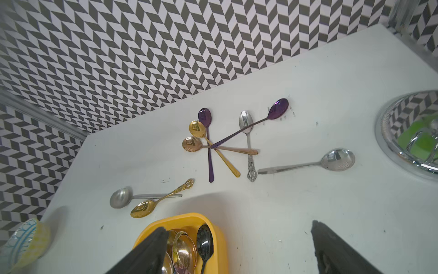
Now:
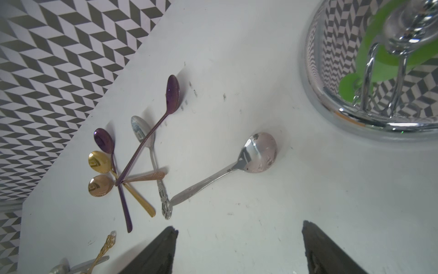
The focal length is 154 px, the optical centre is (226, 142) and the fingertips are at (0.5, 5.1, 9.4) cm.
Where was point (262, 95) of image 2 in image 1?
[346, 131]
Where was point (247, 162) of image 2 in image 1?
[327, 164]
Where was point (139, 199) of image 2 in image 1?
[227, 163]
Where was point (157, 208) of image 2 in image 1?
[242, 172]
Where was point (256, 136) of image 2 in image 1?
[339, 150]
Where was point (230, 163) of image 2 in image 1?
[314, 161]
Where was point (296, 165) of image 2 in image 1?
[363, 174]
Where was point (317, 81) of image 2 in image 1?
[388, 135]
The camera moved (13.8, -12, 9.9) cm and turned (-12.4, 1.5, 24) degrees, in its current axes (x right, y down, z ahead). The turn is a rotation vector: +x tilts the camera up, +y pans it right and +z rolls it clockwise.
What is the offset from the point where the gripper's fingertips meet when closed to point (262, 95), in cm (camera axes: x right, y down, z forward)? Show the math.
Match in image 1: (346, 131)
Lens distortion: small
With the camera's turn undone = (346, 131) rotated by (12.4, -1.5, -24) degrees = (326, 47)
Disparity in x = 326 − 262 = 64 px
Pixels from centre = 326 − 226 = 100 px
Depth = (focal length × move right − pixels from centre × move ahead) ÷ disparity = (154 × 13.8 − 100 × 9.9) ÷ 64 = (2125.2 − 990) ÷ 64 = 1135.2 ÷ 64 = 17.7 cm
Right of the camera ≈ 4.1 cm
Down from the camera ≈ -5.0 cm
From the fingertips = (right, down, depth) − fingertips = (4.1, -5.0, 17.7) − (0.5, 5.1, 9.4) = (3.6, -10.1, 8.3) cm
Would the fingertips close on that exact spot? no
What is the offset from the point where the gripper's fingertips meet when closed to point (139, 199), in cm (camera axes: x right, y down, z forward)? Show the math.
Match in image 1: (227, 163)
Lens distortion: small
With the camera's turn undone = (227, 163) rotated by (12.4, -1.5, -24) degrees = (225, 129)
Disparity in x = 225 − 139 = 86 px
Pixels from centre = 225 − 226 = -1 px
Depth = (focal length × move right − pixels from centre × move ahead) ÷ disparity = (154 × 13.8 − (-1) × 9.9) ÷ 86 = (2125.2 − (-9.9)) ÷ 86 = 2135.1 ÷ 86 = 24.8 cm
Right of the camera ≈ -14.1 cm
Down from the camera ≈ 8.6 cm
From the fingertips = (right, down, depth) − fingertips = (-14.1, 8.6, 24.8) − (0.5, 5.1, 9.4) = (-14.6, 3.5, 15.4) cm
Would the fingertips close on that exact spot? no
